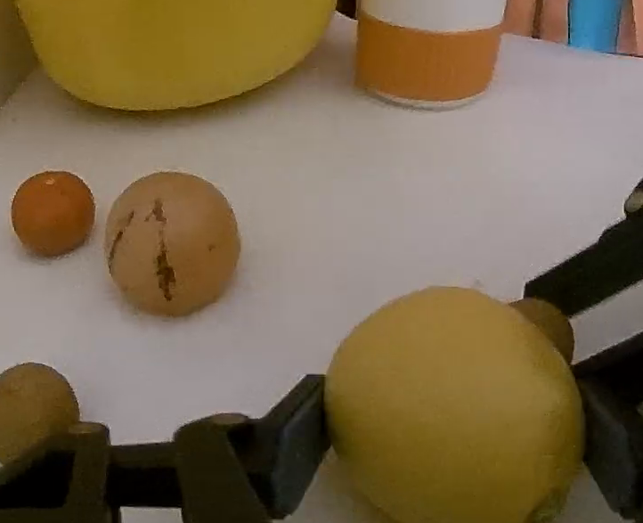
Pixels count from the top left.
Q1. Tell me how far into the scene point column 260, row 189 sits, measured from the camera. Measure in cm. Return JSON.
A1. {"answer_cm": 26.9}

Q2. What depth would a depth sensor at the camera report for point column 379, row 194 in cm? Return JSON.
A2. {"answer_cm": 26.7}

Q3. How much distance separates the camera from point column 61, row 359 in cm? Return JSON.
A3. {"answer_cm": 19.3}

Q4. In this image, which is closer: point column 43, row 405 or point column 480, row 339? Return JSON.
A4. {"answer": "point column 480, row 339"}

Q5. For this image, determine the depth of point column 179, row 60. Measure in cm. Return JSON.
A5. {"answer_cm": 27.7}

Q6. If I'm looking through this camera, how far away is point column 373, row 239 in cm? Return JSON.
A6. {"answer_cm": 24.3}

